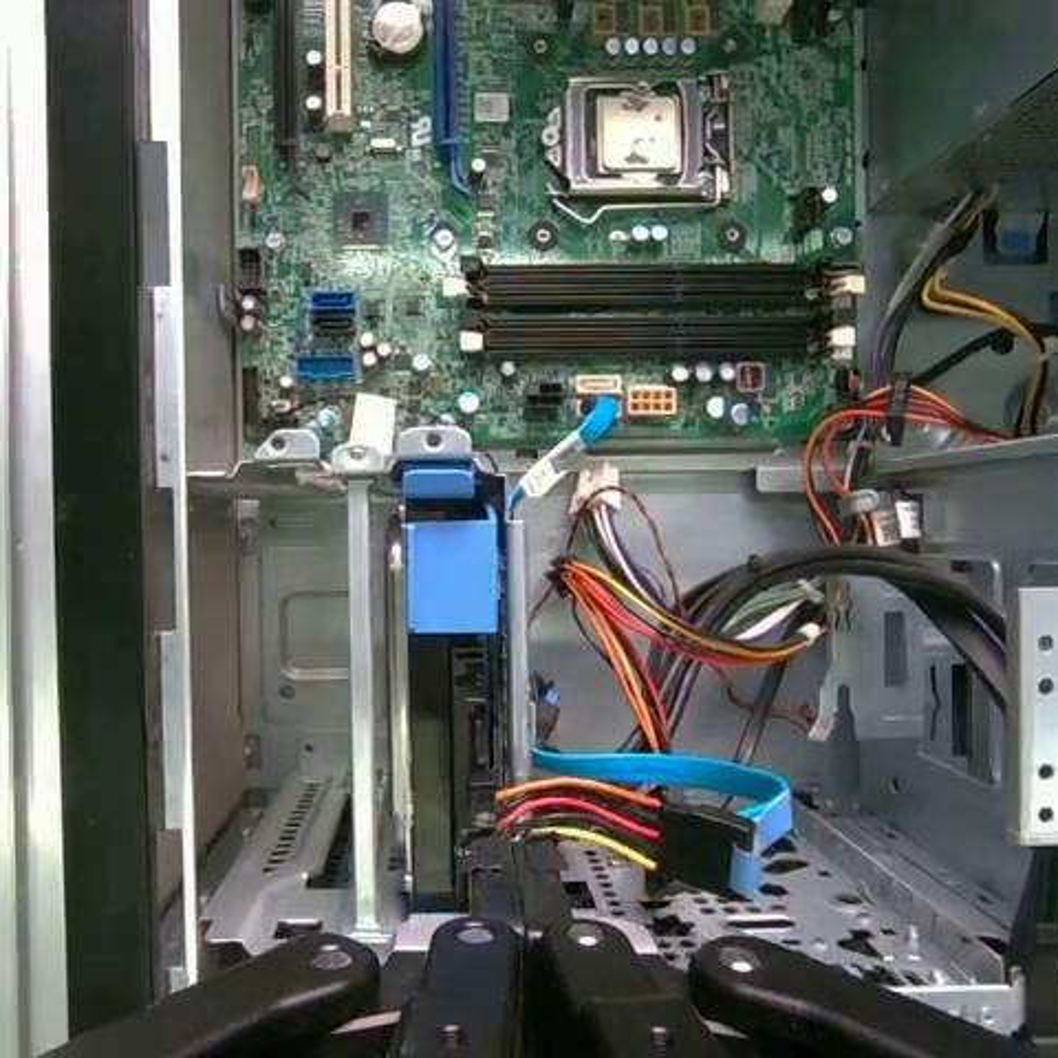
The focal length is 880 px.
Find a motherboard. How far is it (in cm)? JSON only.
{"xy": [521, 210], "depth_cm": 34.7}
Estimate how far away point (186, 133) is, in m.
0.295
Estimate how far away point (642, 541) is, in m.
0.358
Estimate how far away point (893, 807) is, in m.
0.330
